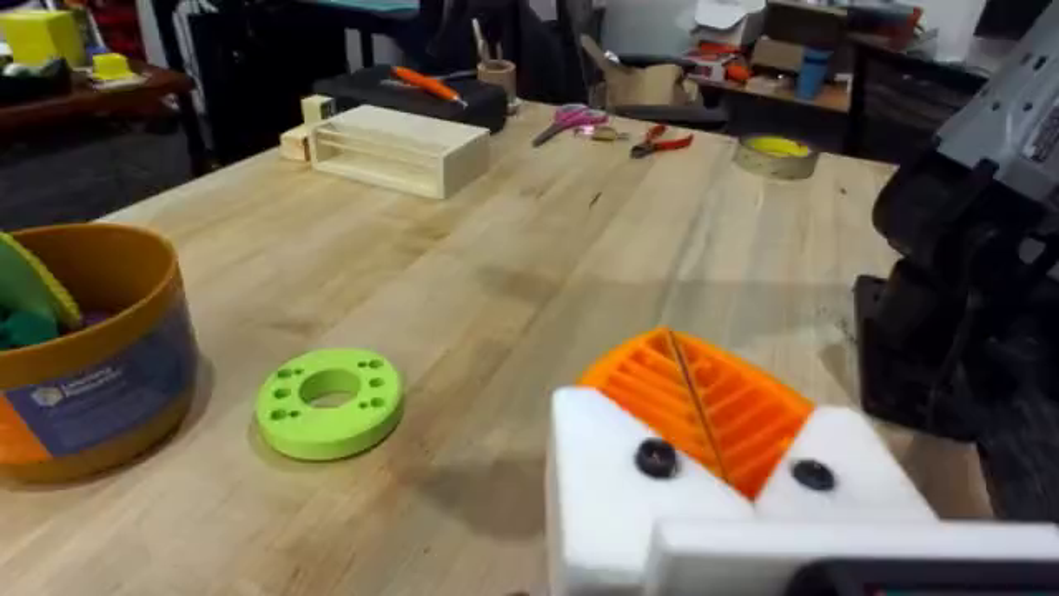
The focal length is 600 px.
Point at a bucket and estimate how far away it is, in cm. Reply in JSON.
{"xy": [83, 365], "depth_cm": 29.5}
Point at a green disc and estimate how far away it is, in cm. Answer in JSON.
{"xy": [331, 399], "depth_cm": 39.3}
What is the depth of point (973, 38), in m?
2.093
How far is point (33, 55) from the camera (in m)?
1.304
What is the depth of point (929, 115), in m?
1.317
